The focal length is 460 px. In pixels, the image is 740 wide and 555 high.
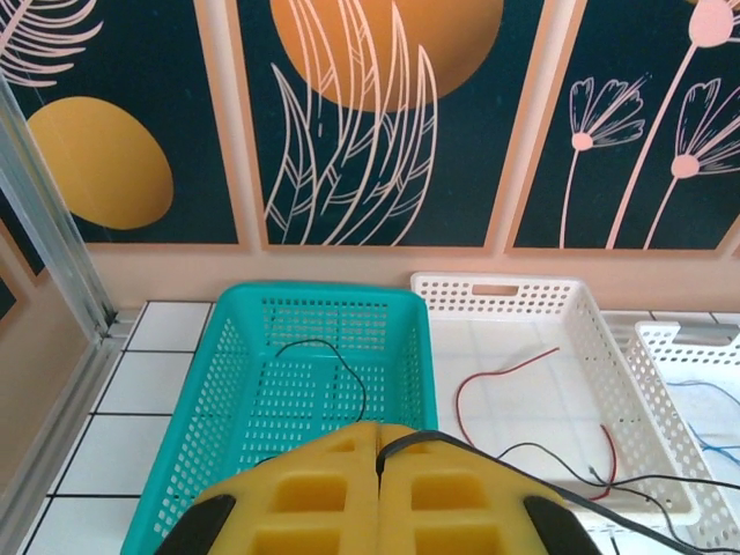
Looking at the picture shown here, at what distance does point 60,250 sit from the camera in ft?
2.009

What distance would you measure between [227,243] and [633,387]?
54.8 centimetres

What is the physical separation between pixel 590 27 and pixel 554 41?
0.119 feet

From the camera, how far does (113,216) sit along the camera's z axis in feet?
2.003

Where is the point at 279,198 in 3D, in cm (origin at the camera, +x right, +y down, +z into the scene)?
(-11.6, -10.7, 59.9)

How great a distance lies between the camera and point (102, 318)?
27.57 inches

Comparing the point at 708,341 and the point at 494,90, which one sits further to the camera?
the point at 708,341

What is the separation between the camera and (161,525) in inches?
15.61

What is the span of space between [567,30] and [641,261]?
37.5cm

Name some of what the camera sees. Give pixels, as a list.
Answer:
- black cable (315, 340)

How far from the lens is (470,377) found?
620mm

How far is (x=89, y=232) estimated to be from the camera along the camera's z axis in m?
0.627

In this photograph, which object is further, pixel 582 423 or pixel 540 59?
pixel 582 423

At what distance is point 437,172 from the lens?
1.901ft

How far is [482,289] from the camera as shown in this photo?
66.8cm

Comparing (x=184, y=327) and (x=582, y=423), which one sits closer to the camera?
(x=582, y=423)

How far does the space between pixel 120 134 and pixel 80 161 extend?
7.0cm

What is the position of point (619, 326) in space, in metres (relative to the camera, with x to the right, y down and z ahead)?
(0.385, 0.071, 0.696)
